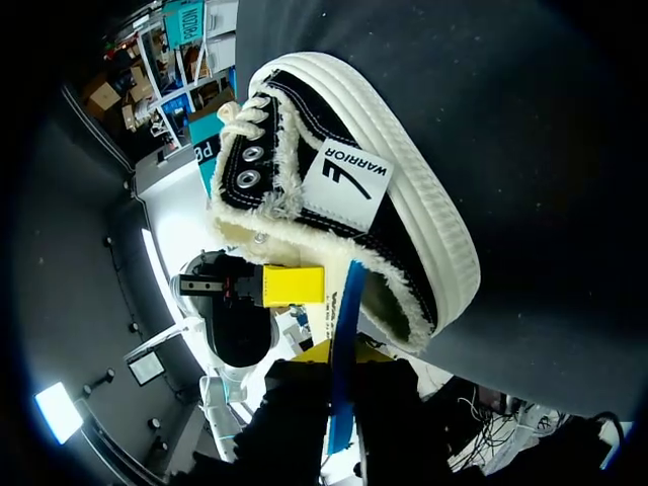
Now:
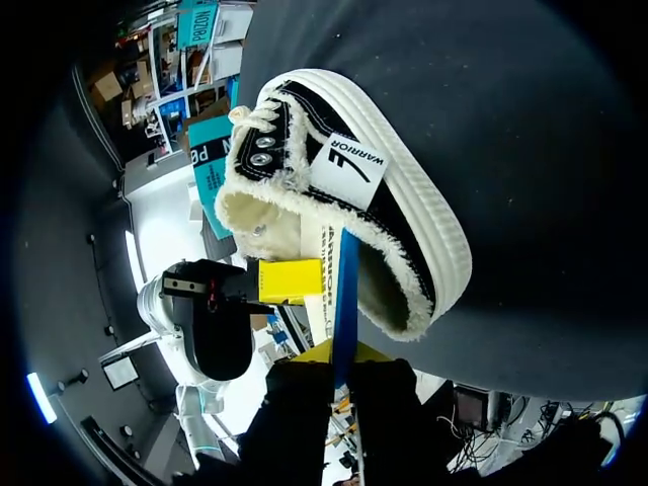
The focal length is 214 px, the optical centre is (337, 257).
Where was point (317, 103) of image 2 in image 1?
[309, 98]
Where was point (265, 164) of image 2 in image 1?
[253, 185]
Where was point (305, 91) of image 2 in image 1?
[295, 83]
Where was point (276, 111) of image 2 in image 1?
[265, 110]
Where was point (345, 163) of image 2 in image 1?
[342, 177]
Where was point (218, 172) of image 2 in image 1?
hidden
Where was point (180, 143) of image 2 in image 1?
[188, 137]
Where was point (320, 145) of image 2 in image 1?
[314, 152]
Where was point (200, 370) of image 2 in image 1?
moved
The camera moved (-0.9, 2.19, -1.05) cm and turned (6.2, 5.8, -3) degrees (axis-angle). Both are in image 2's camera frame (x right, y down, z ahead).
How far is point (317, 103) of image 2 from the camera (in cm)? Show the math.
Match in image 1: (309, 98)
Lens distortion: too large to triangulate
Depth ≈ 12.0 cm
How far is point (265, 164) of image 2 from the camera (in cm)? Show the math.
Match in image 1: (253, 185)
Lens distortion: too large to triangulate
Depth ≈ 9.7 cm
